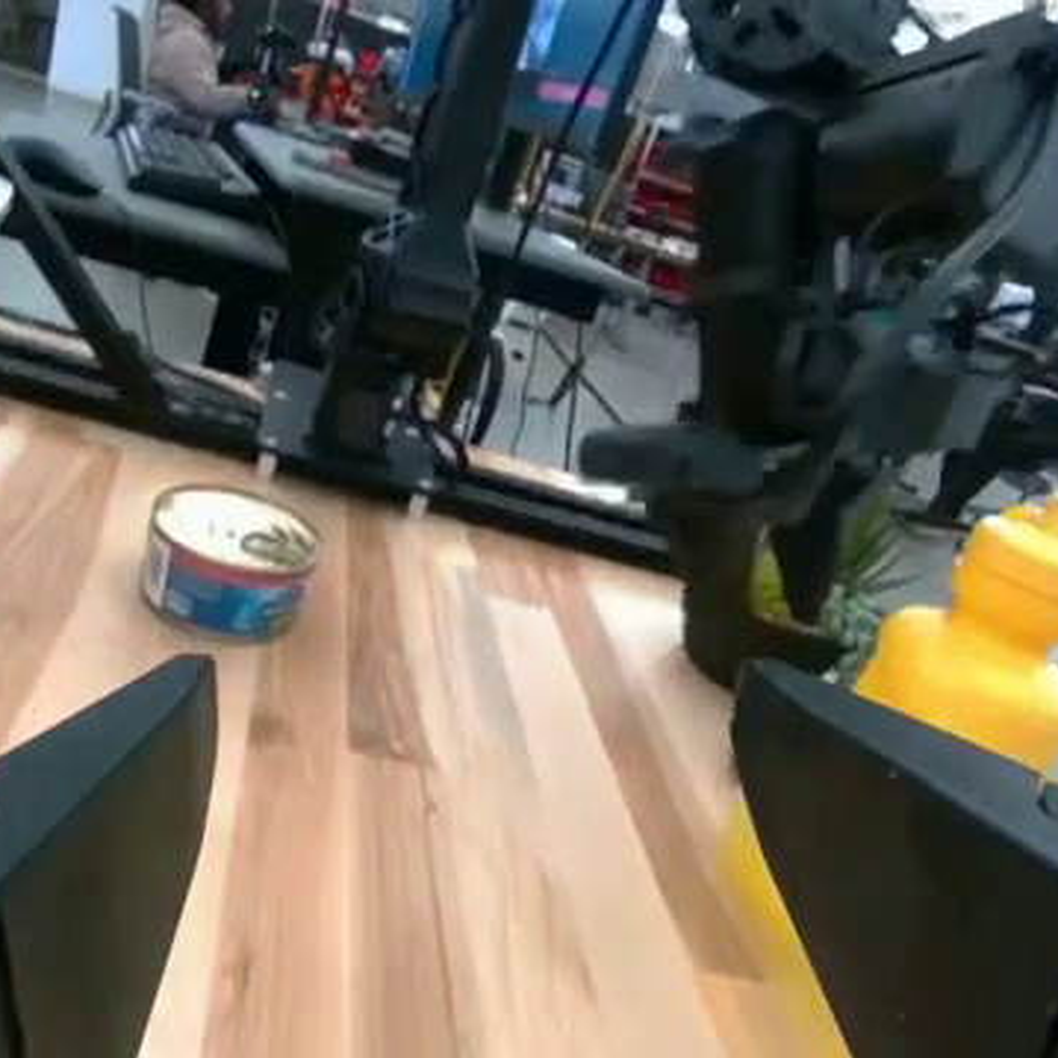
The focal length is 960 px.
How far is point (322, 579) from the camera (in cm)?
54.3
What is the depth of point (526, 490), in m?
0.74
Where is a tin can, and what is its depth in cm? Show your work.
Location: (231, 549)
Edge pixels: (147, 535), (304, 587)
Apparent span = √((304 - 147)² + (587 - 535)²) = 165 px
Physical span ≈ 7.7 cm
Depth = focal length · physical span / apparent span = 960 · 7.7 / 165 = 44.8 cm
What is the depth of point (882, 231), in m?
0.34
